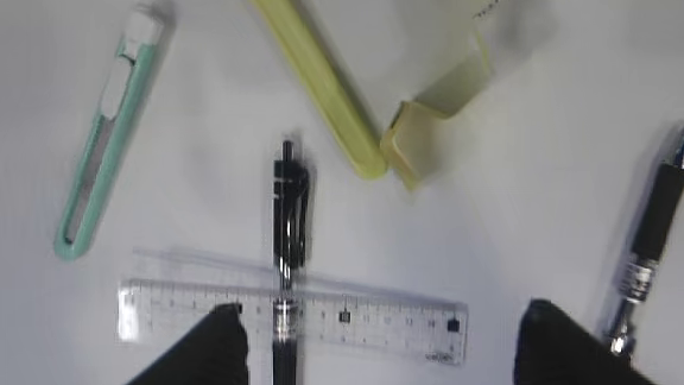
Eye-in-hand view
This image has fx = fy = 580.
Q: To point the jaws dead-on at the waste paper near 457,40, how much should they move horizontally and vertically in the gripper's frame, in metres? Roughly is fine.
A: right: 0.04 metres, then up: 0.03 metres
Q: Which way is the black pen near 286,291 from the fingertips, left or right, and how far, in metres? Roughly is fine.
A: left: 0.04 metres
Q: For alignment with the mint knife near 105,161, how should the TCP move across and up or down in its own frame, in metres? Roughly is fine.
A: left: 0.13 metres, then down: 0.03 metres
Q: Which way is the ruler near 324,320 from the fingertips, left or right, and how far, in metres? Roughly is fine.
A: left: 0.02 metres
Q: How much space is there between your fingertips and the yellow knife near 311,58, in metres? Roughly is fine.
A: 0.16 metres
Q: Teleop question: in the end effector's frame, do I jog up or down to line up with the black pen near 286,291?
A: down
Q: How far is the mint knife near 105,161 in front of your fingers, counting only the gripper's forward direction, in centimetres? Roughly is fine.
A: 17 centimetres
